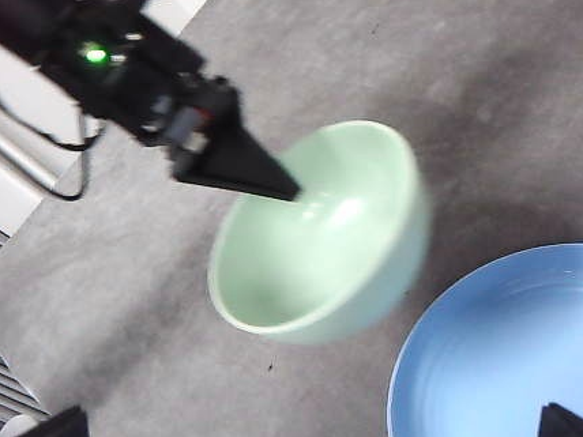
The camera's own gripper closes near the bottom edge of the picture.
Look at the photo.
pointing line of jaws within 3.5 centimetres of the green bowl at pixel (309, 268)
No.
How far forward, along the gripper's axis, is the green bowl from the tips of the jaws? In centimetres, please. Tell me briefly.
About 28.6 centimetres along the axis.
